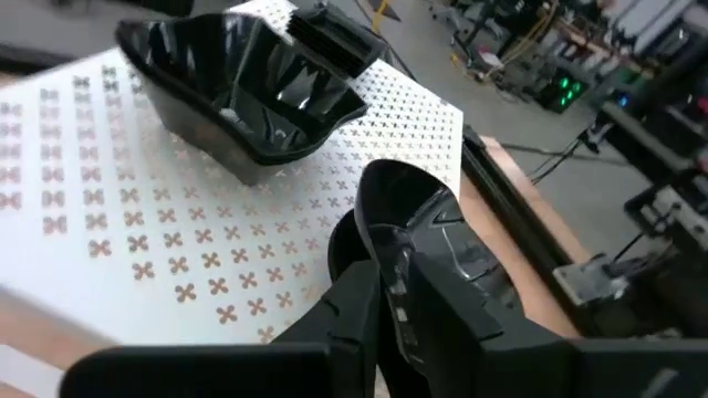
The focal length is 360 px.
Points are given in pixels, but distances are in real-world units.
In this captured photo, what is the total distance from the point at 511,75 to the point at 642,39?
3.681ft

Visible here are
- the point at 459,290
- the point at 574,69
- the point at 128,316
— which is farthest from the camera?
the point at 574,69

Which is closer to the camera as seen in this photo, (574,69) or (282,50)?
(282,50)

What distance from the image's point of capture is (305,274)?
0.154 meters

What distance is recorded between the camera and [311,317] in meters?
0.068

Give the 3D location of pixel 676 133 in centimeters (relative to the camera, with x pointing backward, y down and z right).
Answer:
(-73.7, -14.4, 66.4)

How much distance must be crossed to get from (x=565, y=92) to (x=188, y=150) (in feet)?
13.985

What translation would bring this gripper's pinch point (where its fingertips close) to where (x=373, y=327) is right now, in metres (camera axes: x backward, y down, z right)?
(0.033, 0.008, -0.007)

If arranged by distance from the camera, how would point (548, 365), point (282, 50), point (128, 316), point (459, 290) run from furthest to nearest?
1. point (282, 50)
2. point (128, 316)
3. point (459, 290)
4. point (548, 365)

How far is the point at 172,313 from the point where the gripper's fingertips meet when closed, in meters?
0.074

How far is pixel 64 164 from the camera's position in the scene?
132 mm

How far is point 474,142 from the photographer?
61.8 cm

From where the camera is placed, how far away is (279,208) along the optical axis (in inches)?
6.71

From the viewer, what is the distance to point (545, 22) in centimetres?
358.0

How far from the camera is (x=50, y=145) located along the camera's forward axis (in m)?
0.134

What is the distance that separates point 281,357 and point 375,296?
0.155ft

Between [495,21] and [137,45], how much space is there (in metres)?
4.432

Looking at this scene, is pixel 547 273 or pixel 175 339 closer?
pixel 175 339

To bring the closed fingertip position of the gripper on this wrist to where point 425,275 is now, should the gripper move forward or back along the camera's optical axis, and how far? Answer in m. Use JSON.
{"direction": "back", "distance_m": 0.022}

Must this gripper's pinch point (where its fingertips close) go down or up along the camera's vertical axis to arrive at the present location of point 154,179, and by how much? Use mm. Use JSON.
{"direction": "up", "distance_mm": 29}

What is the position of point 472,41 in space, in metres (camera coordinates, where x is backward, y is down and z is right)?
(-3.881, -1.757, 1.262)

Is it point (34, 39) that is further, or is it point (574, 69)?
point (574, 69)

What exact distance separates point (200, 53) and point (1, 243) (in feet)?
0.364

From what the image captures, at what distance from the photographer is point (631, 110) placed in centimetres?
76.5

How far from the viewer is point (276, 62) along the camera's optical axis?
0.198 m

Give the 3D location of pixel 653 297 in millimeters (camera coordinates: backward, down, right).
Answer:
(-384, 103, 321)
